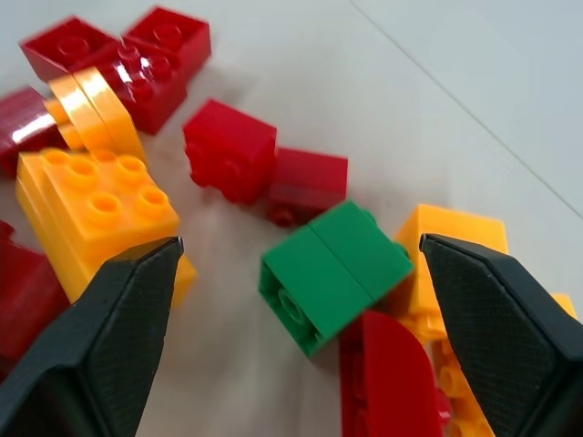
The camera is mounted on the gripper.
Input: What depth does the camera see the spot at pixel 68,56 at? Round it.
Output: That's 6 inches.
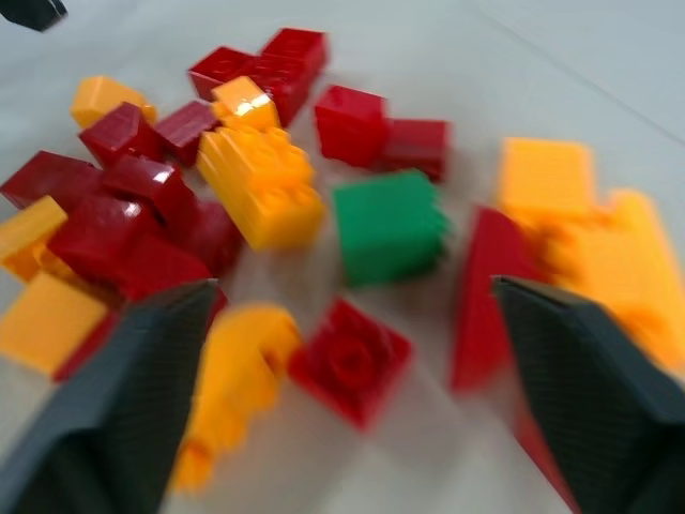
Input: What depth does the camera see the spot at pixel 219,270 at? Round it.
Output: That's 7 inches.
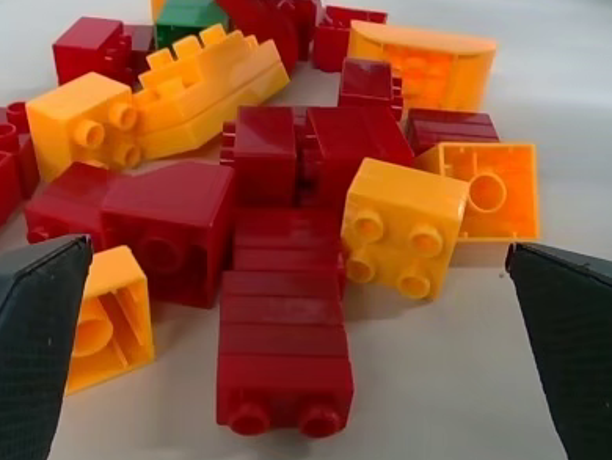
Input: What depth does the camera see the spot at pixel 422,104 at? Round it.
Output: That's 10 inches.
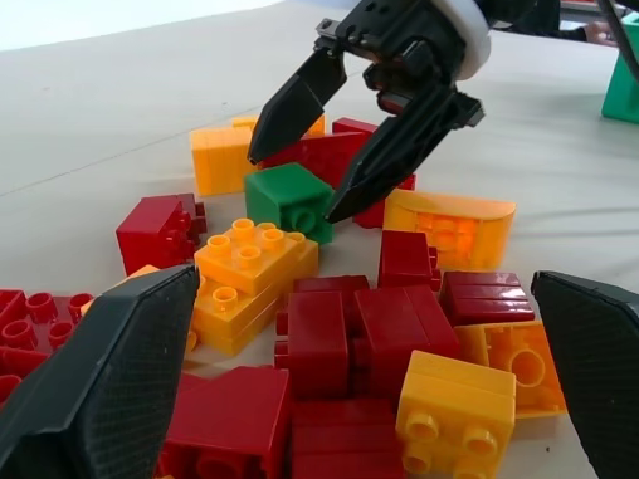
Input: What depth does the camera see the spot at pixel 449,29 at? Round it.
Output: That's 9 inches.
